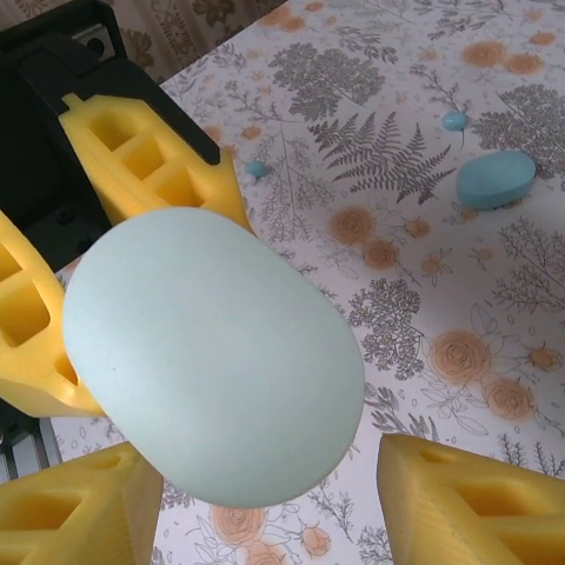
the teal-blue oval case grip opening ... 44 mm
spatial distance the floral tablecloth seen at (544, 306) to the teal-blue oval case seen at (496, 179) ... 107 mm
